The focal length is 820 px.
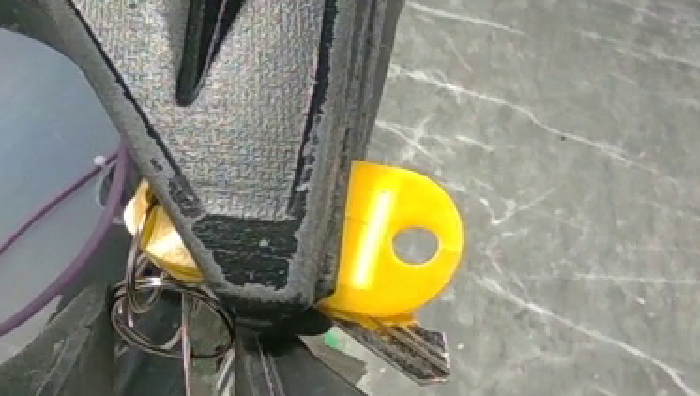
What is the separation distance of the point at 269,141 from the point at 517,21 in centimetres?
58.0

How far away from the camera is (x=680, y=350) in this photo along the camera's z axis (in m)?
0.447

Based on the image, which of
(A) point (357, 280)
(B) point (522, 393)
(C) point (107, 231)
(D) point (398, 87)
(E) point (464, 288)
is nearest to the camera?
(A) point (357, 280)

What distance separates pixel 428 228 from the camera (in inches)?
4.54

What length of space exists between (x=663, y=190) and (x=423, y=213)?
0.445 meters

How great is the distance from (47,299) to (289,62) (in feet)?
1.450

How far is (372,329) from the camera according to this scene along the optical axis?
114 millimetres

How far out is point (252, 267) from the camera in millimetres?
108

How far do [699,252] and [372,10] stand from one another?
408mm

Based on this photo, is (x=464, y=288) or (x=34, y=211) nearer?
(x=464, y=288)

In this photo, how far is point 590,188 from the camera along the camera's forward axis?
53.3cm

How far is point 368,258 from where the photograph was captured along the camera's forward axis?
4.39 inches

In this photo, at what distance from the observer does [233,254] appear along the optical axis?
0.109 meters

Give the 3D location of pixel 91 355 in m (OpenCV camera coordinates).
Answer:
(-0.037, 0.023, 0.112)

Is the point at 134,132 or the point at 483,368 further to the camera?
the point at 483,368

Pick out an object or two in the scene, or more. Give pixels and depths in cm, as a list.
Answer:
- yellow key (385, 241): 11.2 cm

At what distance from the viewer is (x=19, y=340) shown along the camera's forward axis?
493 millimetres

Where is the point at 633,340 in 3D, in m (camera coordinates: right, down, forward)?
(0.144, 0.075, 0.453)
